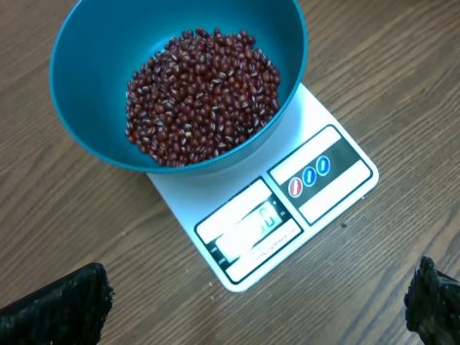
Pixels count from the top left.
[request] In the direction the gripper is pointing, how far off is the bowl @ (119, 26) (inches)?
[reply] Roughly 7.8 inches.
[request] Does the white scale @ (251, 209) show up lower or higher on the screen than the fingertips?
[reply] The white scale @ (251, 209) is higher in the photo.
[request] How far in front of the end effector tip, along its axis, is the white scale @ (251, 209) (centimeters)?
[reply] 14.2 centimeters in the pointing direction.
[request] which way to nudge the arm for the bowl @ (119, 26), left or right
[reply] From what I can see, left.
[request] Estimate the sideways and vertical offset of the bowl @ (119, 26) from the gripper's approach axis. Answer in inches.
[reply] Shift 4.4 inches left and 2.5 inches up.
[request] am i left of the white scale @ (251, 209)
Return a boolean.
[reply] false
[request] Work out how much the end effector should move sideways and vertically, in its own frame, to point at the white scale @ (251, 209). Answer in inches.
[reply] Go 0.4 inches left and 2.6 inches down.
